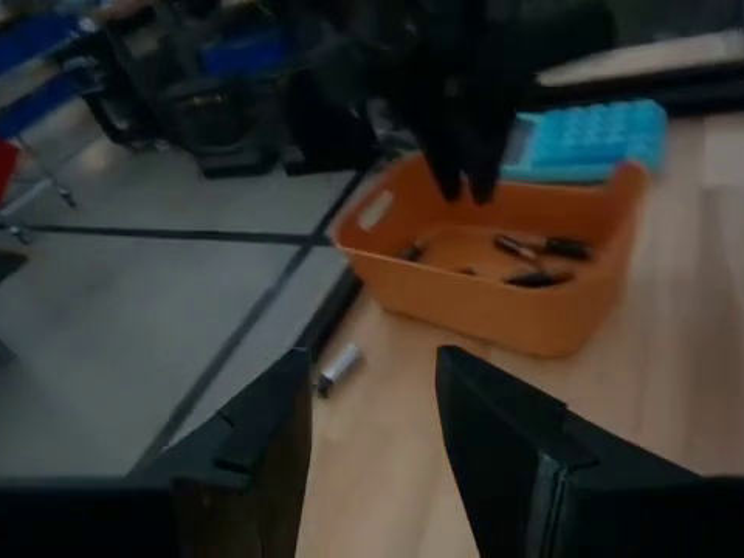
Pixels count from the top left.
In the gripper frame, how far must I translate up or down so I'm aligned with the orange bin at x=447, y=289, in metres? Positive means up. -0.064
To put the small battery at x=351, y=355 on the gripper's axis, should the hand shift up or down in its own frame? down
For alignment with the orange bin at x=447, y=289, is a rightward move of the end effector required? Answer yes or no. Yes
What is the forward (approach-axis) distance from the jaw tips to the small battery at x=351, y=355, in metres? 0.254
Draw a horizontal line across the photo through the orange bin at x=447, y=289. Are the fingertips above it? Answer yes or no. No
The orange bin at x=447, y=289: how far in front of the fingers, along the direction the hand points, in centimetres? 22.1
